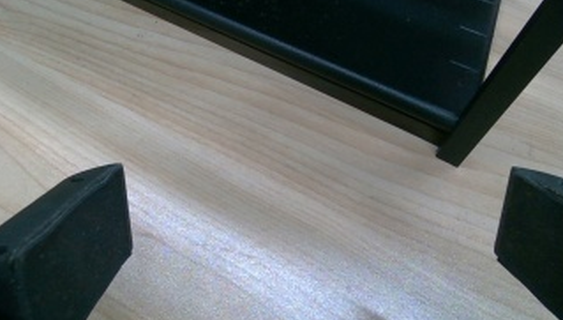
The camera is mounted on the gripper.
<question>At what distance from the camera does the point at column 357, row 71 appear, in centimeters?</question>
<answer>22.8 cm.</answer>
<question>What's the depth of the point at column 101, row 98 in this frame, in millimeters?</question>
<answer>202 mm.</answer>
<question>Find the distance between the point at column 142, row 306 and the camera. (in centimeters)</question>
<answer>14.1 cm.</answer>
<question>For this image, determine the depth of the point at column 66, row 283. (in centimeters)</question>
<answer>6.8 cm.</answer>
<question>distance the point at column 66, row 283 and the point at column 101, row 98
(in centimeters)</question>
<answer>15.6 cm.</answer>
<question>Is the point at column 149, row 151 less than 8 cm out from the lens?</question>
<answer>No.</answer>
